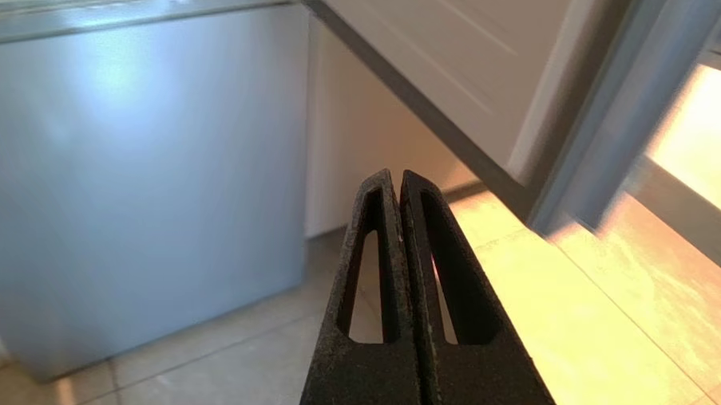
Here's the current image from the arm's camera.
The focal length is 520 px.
Question: Camera distance of the floor tiles seen at (x=560, y=361), in cm? Return JSON.
Answer: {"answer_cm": 126.0}

Question: Now determine: the point at (x=284, y=194) or the point at (x=513, y=37), which is farther from the camera? Return JSON.
Answer: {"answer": "point at (x=284, y=194)"}

Question: Is the camera more than 80 cm away from the point at (x=256, y=229)? Return JSON.
Answer: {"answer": true}

Question: Tell me how much more distant the point at (x=305, y=326) is than the point at (x=516, y=58). (in cm) Return JSON.
Answer: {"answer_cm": 85.5}

Question: Which would the camera see as farther away: the point at (x=299, y=163) or the point at (x=689, y=335)? Return JSON.
Answer: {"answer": "point at (x=689, y=335)"}

Question: Measure the point at (x=284, y=194) to the floor tiles seen at (x=560, y=361), straight line. (in cm) Return JSON.
Answer: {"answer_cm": 77.8}

Question: Length of the straight line joining the point at (x=299, y=163) and the point at (x=256, y=229), in cm? Return JSON.
Answer: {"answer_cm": 17.8}

Question: how far is it the point at (x=305, y=326) to the point at (x=513, y=37)
(in cm) Return JSON.
Answer: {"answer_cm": 98.1}

